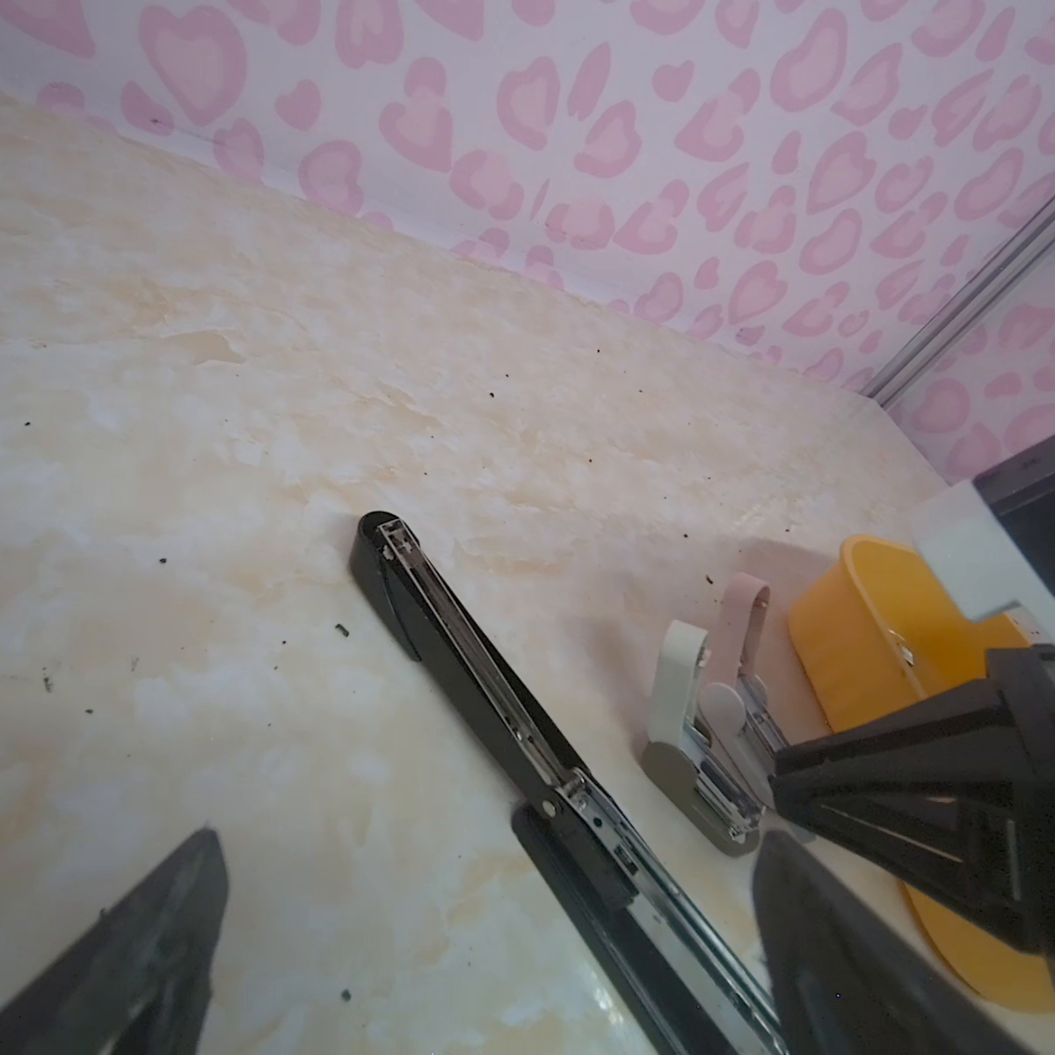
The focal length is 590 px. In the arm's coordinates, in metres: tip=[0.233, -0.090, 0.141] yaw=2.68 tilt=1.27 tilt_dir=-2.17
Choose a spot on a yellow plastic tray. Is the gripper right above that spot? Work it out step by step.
Yellow plastic tray: at (884, 639)
Where the gripper would land: (298, 1007)
Gap right in the image ≈ 0.283 m
Gap up in the image ≈ 0.161 m
Image right, in the arm's axes = (cos(yaw), sin(yaw)) = (cos(2.68), sin(2.68)) = (-0.895, 0.445)
Image up, in the arm's axes = (-sin(yaw), cos(yaw)) = (-0.445, -0.895)
Move = gap right × image right + gap up × image up = 0.283 × (-0.895, 0.445) + 0.161 × (-0.445, -0.895) = (-0.325, -0.018) m
New position = tip + move = (0.233, -0.090) + (-0.325, -0.018) = (-0.092, -0.108) m
Length of the move = √((-0.325)² + (-0.018)²) = 0.325 m
Lined up (within 0.02 m)? 0.325 ≥ 0.02, so no
